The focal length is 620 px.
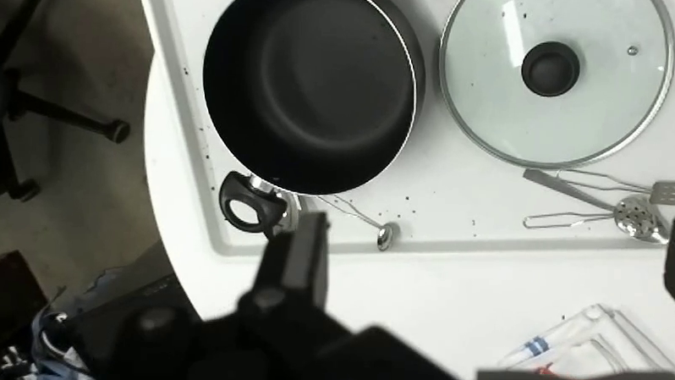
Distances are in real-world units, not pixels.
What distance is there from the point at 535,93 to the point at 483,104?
0.201 ft

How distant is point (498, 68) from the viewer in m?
0.697

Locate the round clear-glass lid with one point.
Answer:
[601, 63]

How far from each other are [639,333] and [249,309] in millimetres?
785

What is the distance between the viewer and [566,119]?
2.275ft

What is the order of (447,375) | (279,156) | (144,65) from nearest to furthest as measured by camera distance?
(447,375)
(279,156)
(144,65)

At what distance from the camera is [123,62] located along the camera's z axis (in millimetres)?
1702

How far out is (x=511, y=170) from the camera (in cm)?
74.1

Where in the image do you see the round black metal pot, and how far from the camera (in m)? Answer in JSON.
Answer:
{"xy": [314, 83], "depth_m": 0.786}

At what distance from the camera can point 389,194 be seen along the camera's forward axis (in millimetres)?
811

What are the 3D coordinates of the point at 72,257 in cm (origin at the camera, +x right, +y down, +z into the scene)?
(-85.2, 21.7, 207.8)

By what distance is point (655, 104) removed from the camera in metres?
0.652

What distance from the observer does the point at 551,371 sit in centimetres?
81.9

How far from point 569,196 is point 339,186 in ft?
0.910

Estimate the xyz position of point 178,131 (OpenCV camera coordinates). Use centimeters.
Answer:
(-21.1, -7.8, 83.8)

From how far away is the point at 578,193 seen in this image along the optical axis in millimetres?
723

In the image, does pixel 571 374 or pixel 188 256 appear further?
pixel 188 256

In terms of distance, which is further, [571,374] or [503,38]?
[571,374]

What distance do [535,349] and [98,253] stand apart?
5.201ft
